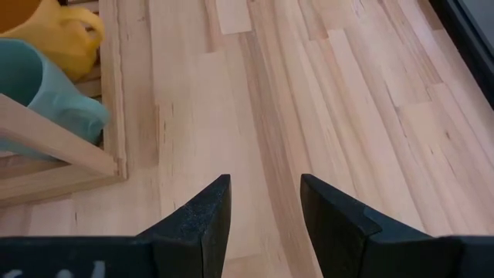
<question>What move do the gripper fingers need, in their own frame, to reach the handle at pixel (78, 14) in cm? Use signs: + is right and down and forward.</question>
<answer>[-16.7, -8.5, +16.4]</answer>
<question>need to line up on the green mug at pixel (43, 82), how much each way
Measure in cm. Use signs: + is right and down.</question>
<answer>[-16.4, -3.1]</answer>
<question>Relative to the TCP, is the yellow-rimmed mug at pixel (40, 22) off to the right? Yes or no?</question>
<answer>no</answer>
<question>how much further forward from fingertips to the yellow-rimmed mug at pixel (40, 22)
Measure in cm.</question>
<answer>14.4</answer>
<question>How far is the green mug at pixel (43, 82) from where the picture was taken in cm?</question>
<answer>18.9</answer>
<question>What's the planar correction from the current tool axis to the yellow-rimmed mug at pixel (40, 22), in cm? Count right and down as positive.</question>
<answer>[-19.0, -7.6]</answer>
